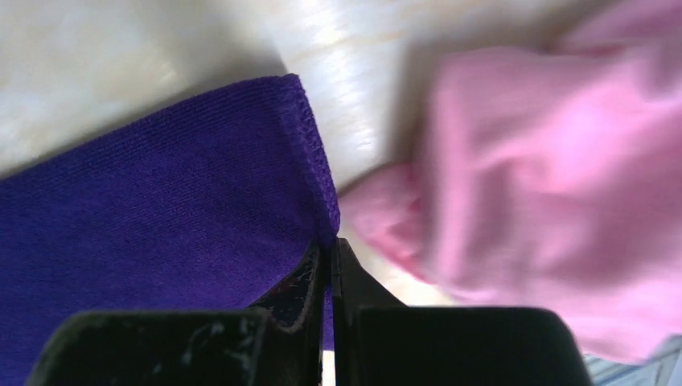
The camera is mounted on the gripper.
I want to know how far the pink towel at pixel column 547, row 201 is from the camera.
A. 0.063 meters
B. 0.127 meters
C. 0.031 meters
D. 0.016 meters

B. 0.127 meters

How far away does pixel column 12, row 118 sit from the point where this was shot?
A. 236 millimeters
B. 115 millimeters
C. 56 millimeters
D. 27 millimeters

B. 115 millimeters

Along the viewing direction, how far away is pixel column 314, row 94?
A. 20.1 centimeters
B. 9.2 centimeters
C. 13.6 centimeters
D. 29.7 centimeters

C. 13.6 centimeters

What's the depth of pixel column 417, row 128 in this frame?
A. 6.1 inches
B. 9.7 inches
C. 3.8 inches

A. 6.1 inches

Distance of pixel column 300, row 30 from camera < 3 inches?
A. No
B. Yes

A. No

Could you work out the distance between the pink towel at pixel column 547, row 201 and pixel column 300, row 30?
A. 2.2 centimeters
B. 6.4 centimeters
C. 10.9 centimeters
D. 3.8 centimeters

C. 10.9 centimeters

